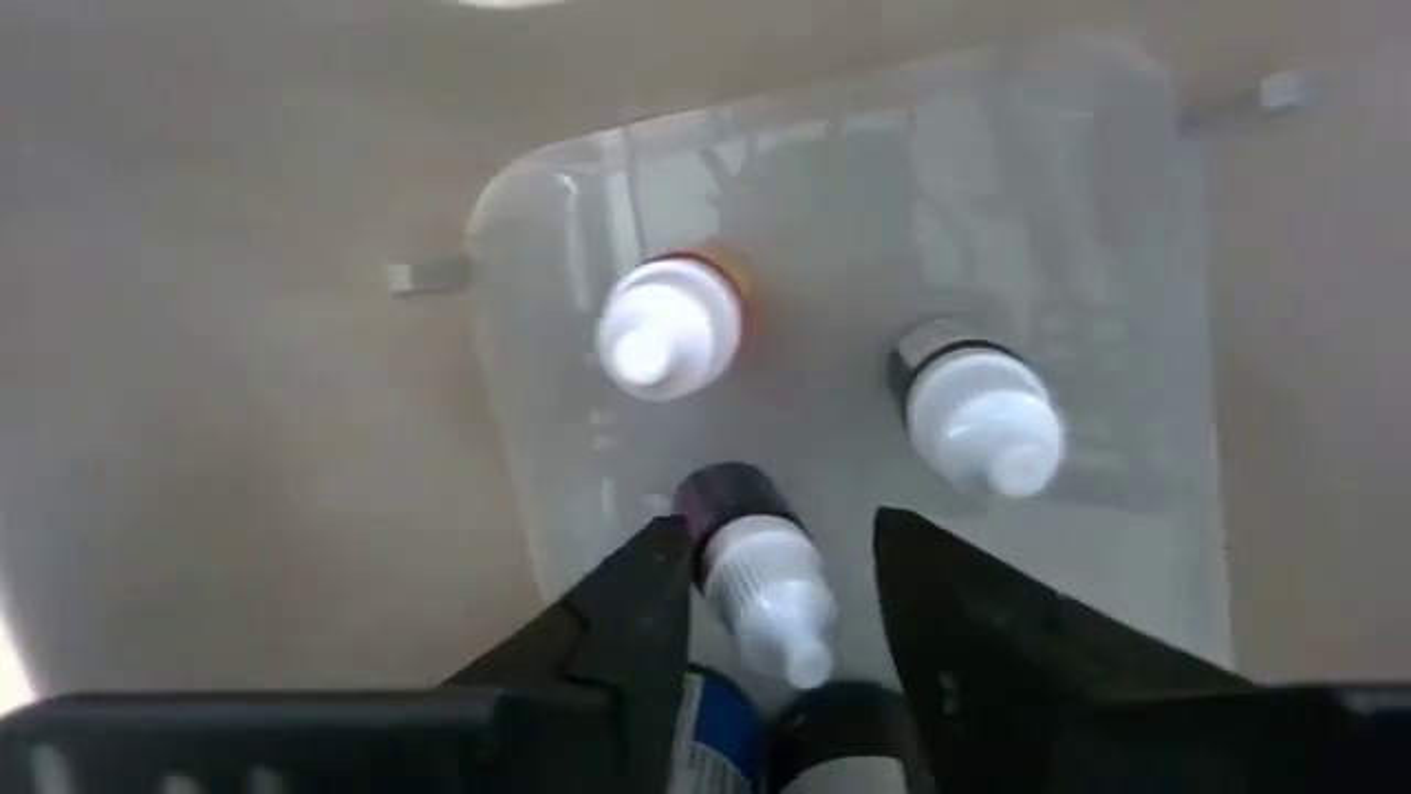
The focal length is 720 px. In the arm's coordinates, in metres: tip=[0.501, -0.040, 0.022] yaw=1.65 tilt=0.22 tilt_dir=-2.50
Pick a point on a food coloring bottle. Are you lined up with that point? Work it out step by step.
Food coloring bottle: at (761, 583)
Spot straight below the gripper: (777, 529)
Gap right in the image ≈ -0.002 m
Gap up in the image ≈ 0.001 m
Image right, in the arm's axes = (cos(yaw), sin(yaw)) = (cos(1.65), sin(1.65)) = (-0.079, 0.997)
Image up, in the arm's axes = (-sin(yaw), cos(yaw)) = (-0.997, -0.079)
Move = gap right * image right + gap up * image up = -0.002 * (-0.079, 0.997) + 0.001 * (-0.997, -0.079) = (-0.001, -0.002) m
Goal = tip + move = (0.501, -0.040) + (-0.001, -0.002) = (0.500, -0.042) m
Distance to move = sqrt((-0.001)^2 + (-0.002)^2) = 0.002 m
Lined up (within 0.02 m)? 0.002 < 0.02, so yes
